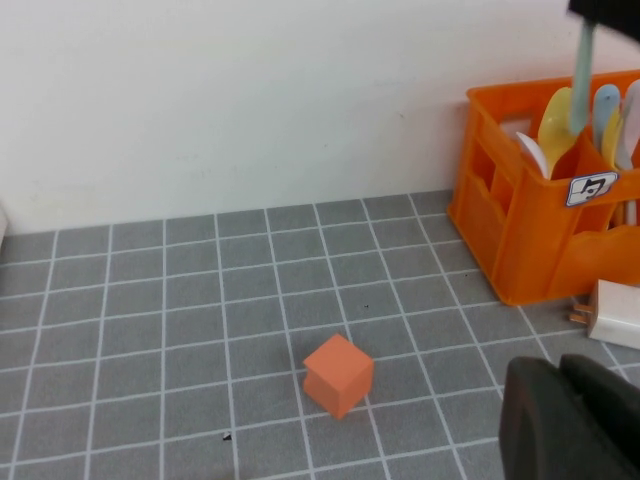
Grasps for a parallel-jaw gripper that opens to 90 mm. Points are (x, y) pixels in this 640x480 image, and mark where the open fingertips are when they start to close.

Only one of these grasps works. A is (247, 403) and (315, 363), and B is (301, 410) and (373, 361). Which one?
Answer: B

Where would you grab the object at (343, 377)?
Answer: [[301, 411], [389, 376]]

